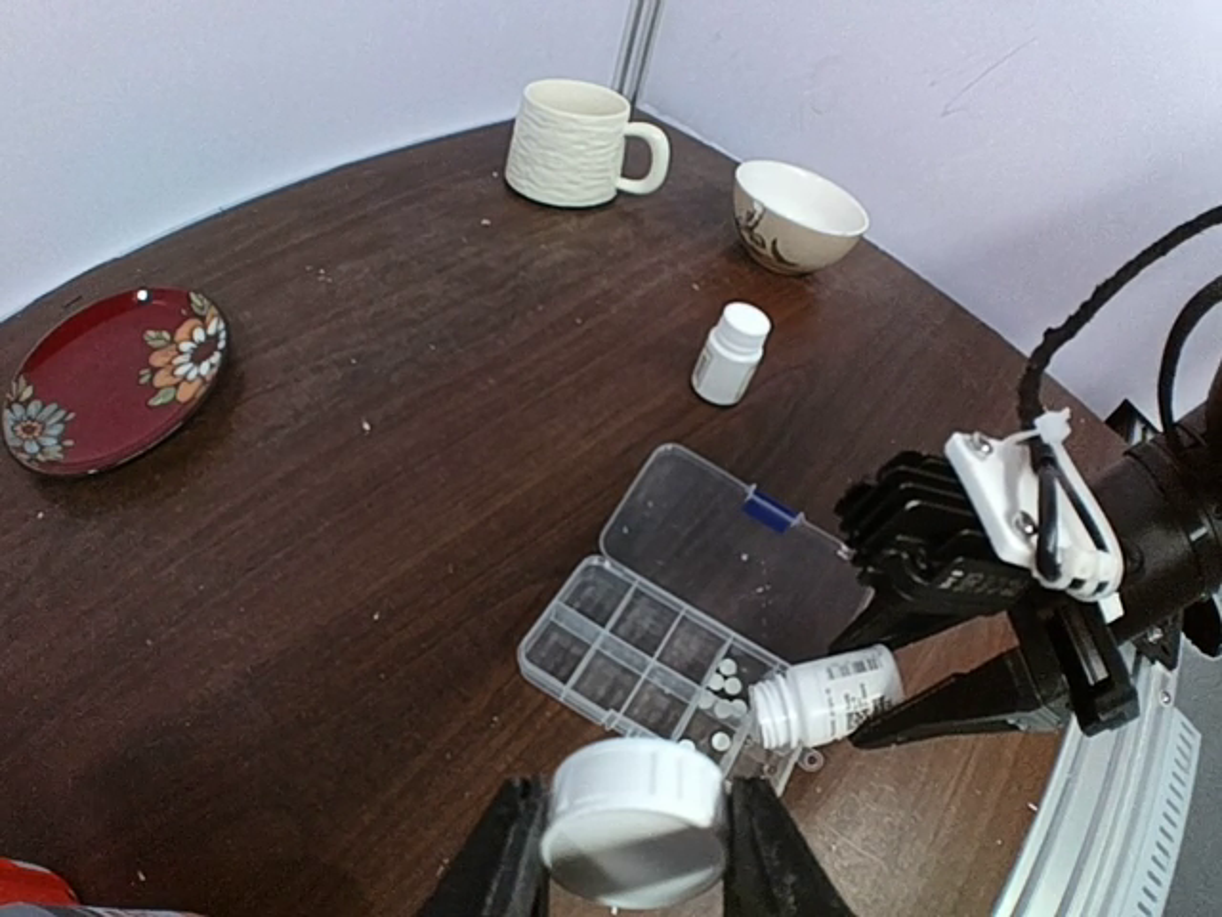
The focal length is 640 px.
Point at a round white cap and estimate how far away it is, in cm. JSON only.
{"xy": [634, 839], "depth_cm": 8.0}
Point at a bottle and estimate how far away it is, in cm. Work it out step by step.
Pixel: (732, 354)
Edges: (711, 402), (751, 305)
Size in the image = sqrt((751 - 711)**2 + (402 - 305)**2) = 105 px
True size ~ 6.5 cm
Depth = focal length * true size / size in the image = 640 * 6.5 / 105 = 39.6 cm
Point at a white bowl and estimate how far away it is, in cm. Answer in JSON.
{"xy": [774, 218], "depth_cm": 45.2}
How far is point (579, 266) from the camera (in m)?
0.459
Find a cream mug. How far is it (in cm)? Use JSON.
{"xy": [569, 128], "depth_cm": 45.1}
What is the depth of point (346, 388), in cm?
34.4
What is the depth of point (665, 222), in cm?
52.6
